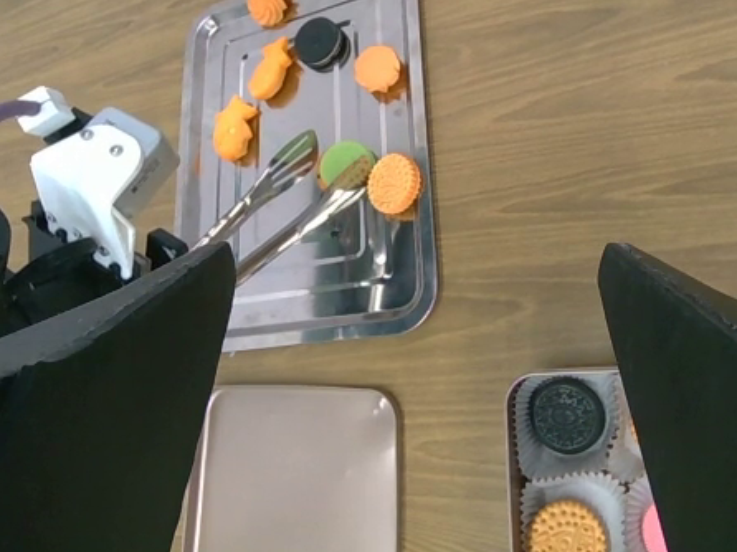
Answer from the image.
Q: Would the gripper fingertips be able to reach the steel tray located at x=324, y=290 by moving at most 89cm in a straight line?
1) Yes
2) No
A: 1) Yes
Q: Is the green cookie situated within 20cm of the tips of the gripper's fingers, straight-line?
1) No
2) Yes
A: 1) No
